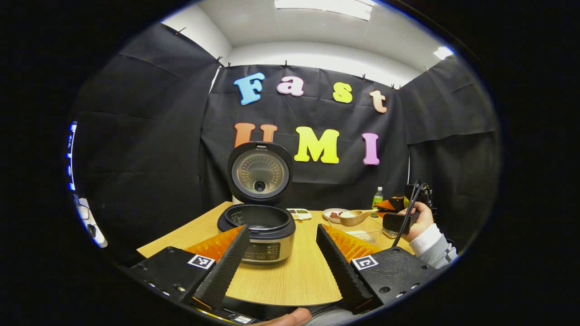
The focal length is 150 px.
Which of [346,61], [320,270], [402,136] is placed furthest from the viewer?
[346,61]

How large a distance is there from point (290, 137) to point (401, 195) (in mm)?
1036

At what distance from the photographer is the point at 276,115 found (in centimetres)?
103.0

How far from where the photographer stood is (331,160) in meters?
1.032

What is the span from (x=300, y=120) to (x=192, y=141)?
822 mm

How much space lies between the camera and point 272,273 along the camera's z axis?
283 mm

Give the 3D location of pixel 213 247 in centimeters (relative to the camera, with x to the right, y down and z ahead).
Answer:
(-6.1, 7.6, 8.7)

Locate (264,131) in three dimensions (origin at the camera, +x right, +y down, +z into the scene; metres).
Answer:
(-0.184, -0.279, 1.020)

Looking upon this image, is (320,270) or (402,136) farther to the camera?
(402,136)

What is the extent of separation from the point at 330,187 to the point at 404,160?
0.674 meters

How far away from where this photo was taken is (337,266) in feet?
0.253

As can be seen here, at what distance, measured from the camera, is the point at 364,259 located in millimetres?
64

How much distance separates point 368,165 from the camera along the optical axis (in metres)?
1.002

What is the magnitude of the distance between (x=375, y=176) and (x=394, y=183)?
177 millimetres

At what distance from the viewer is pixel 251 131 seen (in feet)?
3.315

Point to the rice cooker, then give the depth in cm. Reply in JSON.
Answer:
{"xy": [263, 231], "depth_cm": 32.2}

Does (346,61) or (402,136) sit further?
(346,61)

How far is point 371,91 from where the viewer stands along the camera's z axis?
0.961m
